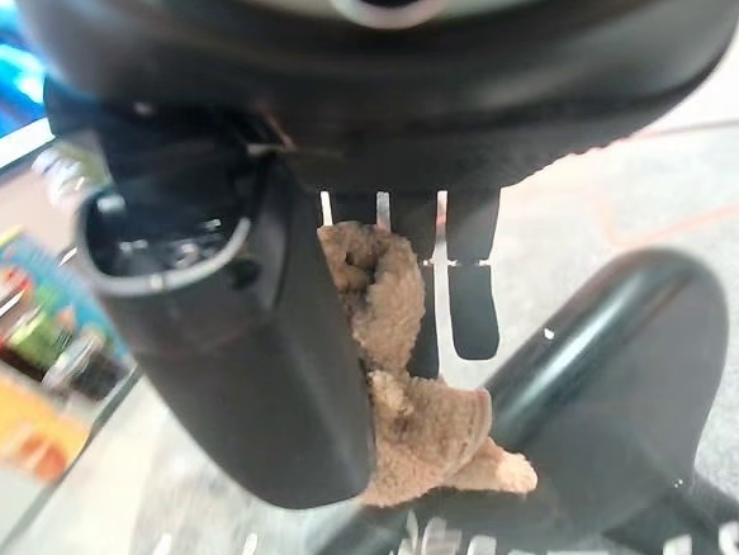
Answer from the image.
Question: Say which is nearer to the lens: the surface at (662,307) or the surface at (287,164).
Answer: the surface at (287,164)

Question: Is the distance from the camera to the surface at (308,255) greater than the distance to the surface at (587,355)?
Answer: no

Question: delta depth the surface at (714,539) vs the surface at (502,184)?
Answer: 41 millimeters

